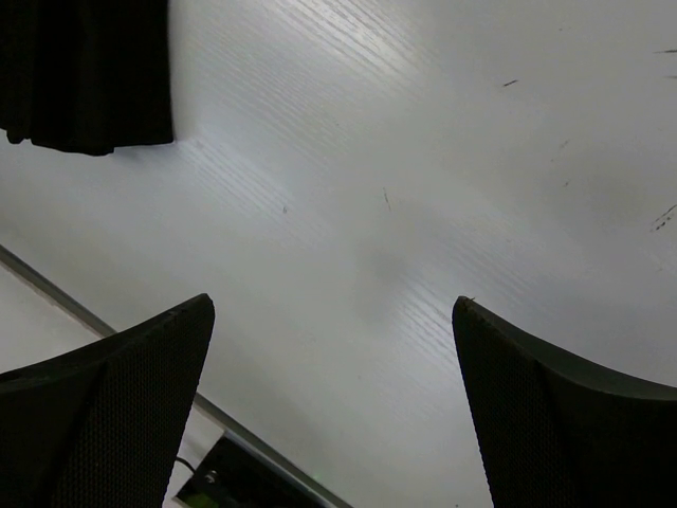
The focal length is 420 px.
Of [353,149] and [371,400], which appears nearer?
[353,149]

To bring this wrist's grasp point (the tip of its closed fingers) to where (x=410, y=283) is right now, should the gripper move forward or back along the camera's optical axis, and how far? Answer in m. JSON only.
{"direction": "forward", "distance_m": 0.137}

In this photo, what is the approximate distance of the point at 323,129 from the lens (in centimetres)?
26.5

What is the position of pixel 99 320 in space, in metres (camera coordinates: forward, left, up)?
(0.370, 0.223, -0.062)

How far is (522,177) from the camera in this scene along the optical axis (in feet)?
0.808

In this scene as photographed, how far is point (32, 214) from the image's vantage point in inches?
13.71

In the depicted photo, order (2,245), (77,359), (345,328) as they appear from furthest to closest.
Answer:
(2,245), (345,328), (77,359)

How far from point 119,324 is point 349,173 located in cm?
25.3

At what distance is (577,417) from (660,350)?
254mm

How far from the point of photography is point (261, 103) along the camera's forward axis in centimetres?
26.9

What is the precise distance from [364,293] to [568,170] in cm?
15.1

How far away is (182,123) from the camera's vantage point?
28.7 cm

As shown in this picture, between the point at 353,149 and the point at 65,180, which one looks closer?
the point at 353,149

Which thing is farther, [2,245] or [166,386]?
[2,245]

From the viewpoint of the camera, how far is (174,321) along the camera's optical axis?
116mm

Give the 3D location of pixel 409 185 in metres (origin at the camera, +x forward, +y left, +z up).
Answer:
(0.264, -0.039, 0.041)

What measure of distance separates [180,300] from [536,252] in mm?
271

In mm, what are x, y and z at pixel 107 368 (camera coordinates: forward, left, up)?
(84, 49, -24)

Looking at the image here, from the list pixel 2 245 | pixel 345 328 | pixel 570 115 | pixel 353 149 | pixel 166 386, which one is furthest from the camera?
pixel 2 245

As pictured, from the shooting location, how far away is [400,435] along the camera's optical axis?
331 millimetres

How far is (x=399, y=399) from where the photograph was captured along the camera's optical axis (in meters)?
0.320

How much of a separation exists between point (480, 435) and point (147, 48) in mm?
281

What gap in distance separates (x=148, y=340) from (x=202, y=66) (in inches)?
8.90

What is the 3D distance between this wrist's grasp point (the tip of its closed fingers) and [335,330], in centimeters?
16.9

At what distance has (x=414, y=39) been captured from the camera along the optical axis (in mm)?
236

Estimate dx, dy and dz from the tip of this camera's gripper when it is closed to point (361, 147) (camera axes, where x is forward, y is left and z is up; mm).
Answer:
(114, -14, 84)

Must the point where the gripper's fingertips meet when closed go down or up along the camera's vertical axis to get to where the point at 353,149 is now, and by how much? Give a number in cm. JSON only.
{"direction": "up", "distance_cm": 8.4}
